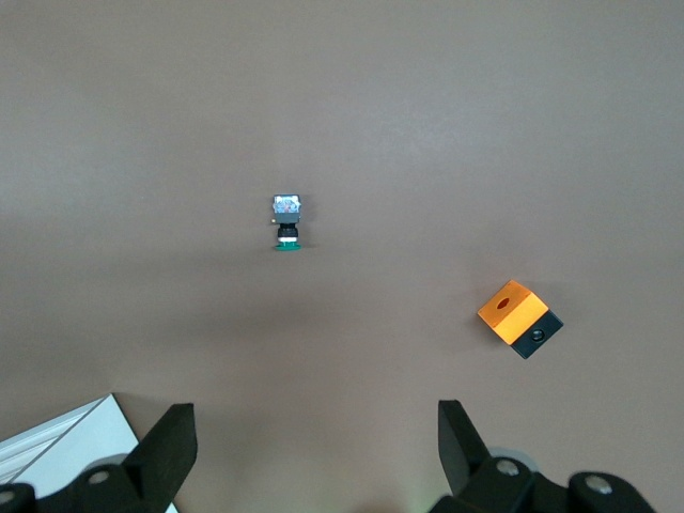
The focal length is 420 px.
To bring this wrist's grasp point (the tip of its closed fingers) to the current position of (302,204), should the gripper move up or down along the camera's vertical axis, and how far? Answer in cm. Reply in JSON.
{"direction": "up", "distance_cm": 13.7}

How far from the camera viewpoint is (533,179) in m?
0.582

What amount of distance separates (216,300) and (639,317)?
63.8cm

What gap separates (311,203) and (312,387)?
11.26 inches

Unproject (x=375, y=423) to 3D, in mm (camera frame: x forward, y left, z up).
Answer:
(658, -49, -264)

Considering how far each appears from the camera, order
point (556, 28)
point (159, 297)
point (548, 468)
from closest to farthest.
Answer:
point (556, 28) < point (159, 297) < point (548, 468)

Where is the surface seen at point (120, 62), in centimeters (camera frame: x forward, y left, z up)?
(56.3, 30.9, 26.9)

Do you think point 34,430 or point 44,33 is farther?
point 34,430

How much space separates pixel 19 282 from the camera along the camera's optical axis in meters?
0.624

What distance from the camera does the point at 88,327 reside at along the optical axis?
2.084ft

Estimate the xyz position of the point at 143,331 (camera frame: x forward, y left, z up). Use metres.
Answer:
(0.635, 0.310, -0.114)

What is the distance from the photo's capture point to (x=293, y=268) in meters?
0.614

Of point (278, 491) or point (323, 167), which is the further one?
point (278, 491)

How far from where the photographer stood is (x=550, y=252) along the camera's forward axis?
601 millimetres

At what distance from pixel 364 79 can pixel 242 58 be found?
170 millimetres

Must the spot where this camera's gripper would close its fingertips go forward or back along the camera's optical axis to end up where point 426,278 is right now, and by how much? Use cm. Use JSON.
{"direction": "forward", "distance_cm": 44.8}

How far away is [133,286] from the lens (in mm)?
623

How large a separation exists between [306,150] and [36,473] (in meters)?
0.520

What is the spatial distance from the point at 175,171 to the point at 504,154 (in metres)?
0.467

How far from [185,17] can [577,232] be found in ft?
2.044

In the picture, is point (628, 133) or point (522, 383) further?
point (522, 383)

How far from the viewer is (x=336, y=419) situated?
65.8 cm

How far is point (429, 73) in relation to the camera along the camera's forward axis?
0.559 metres

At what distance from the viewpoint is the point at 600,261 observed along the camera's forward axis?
23.69 inches

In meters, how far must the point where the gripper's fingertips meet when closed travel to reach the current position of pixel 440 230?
0.471

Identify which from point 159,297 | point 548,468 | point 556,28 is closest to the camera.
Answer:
point 556,28

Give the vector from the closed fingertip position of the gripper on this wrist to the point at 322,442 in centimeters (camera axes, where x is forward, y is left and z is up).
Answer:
(50.2, 2.5, -23.9)
